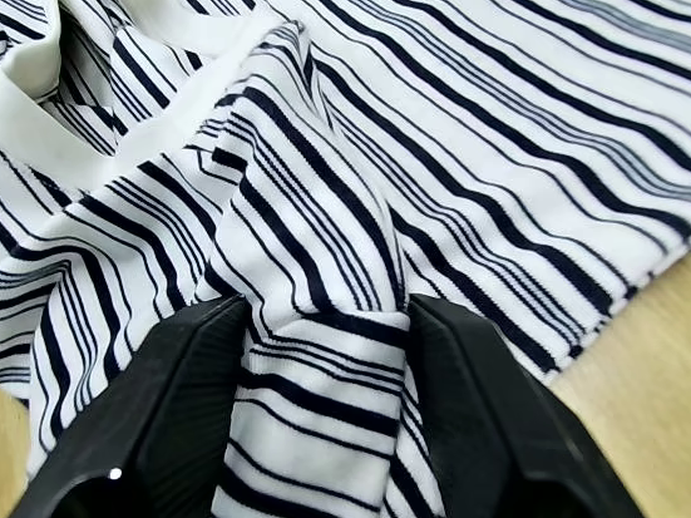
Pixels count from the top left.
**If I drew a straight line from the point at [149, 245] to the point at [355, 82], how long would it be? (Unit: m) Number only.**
0.088

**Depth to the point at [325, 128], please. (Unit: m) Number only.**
0.105

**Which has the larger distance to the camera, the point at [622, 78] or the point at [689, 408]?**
point at [622, 78]

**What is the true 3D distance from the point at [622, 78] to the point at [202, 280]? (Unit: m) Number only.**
0.126

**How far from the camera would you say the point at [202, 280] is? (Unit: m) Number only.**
0.097

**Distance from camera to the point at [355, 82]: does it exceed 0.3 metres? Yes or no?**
no

